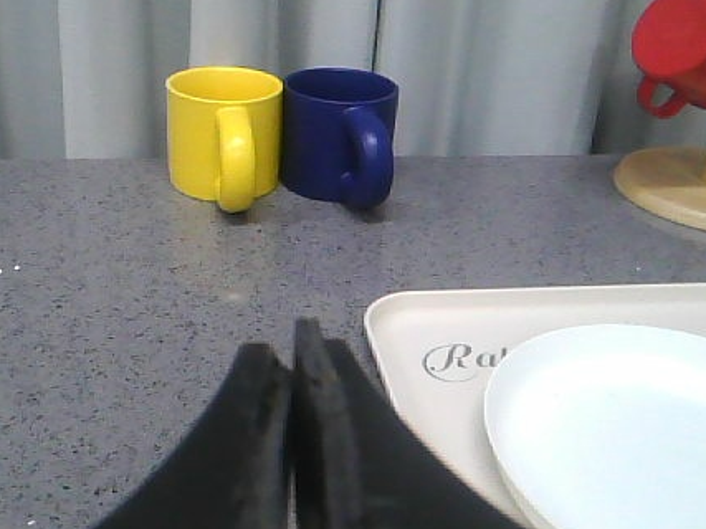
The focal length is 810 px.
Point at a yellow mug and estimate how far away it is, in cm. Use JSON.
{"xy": [224, 108], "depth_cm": 57.4}
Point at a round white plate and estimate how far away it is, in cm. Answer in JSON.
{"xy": [657, 447], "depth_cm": 38.5}
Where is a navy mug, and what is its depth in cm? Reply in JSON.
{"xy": [338, 133], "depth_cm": 58.7}
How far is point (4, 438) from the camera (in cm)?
37.7
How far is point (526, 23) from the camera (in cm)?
66.9
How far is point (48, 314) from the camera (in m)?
0.469
